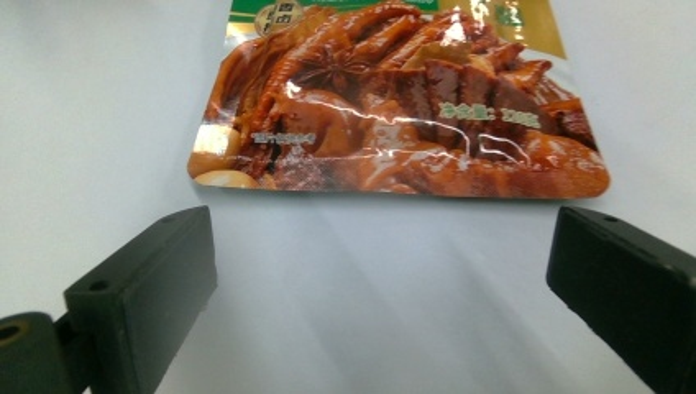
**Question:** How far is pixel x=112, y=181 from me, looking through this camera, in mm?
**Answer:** ~147 millimeters.

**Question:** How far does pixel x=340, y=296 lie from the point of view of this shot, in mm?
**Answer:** ~123 millimeters.

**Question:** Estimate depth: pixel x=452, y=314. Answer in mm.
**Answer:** ~120 millimeters.

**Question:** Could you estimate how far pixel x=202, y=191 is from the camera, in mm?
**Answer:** ~144 millimeters.

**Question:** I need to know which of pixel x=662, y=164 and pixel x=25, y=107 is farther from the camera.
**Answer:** Pixel x=25, y=107.

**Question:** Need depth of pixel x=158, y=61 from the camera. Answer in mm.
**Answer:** ~177 millimeters.

